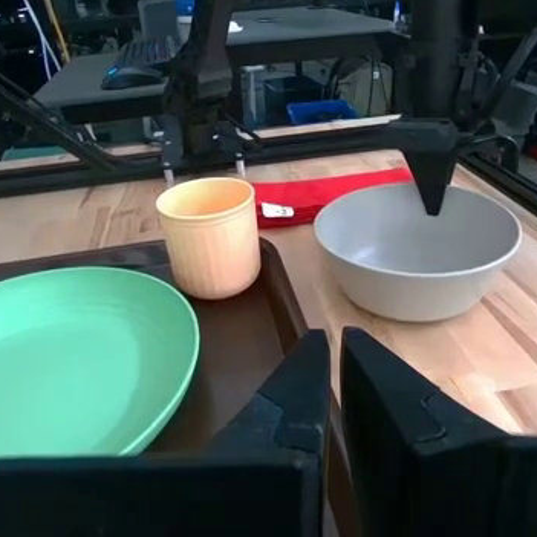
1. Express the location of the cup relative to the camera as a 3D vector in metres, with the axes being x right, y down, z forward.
[-0.065, -0.020, 0.410]
